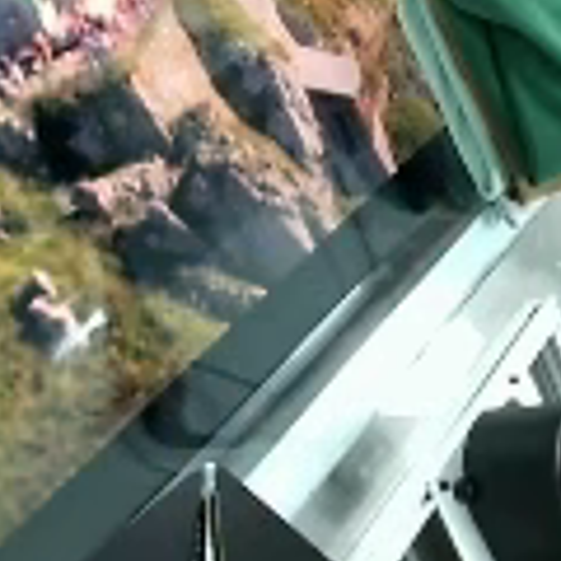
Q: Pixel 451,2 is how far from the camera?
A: 806 millimeters
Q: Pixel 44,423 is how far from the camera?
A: 550 millimeters
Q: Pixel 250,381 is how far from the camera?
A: 678 millimeters
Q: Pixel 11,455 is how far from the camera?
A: 532 millimeters
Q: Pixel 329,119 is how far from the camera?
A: 766 millimeters
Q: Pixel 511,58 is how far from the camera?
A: 806 millimeters
